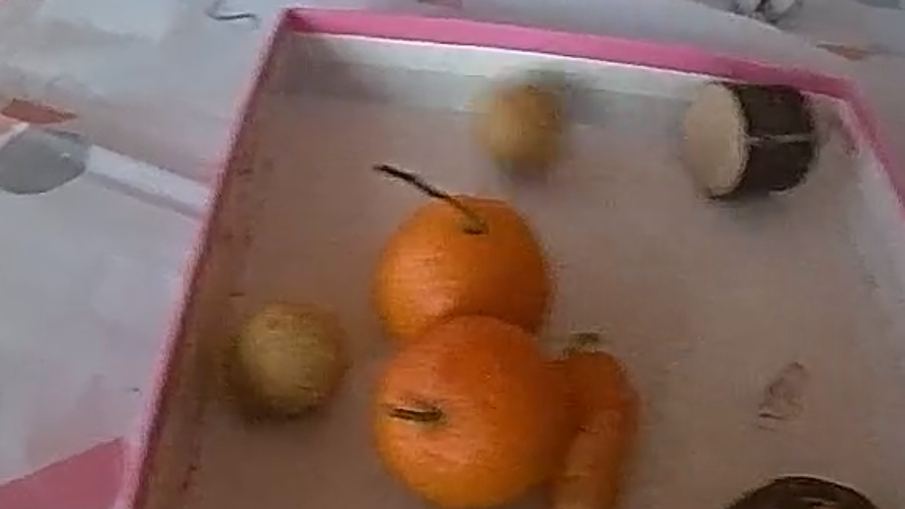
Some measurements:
distance from the small tan fruit at (287, 353) to the carrot at (600, 387)? A rough figure will do.
7 centimeters
Distance of the small tan fruit at (287, 353) from the lens? A rough figure will do.
20 centimeters
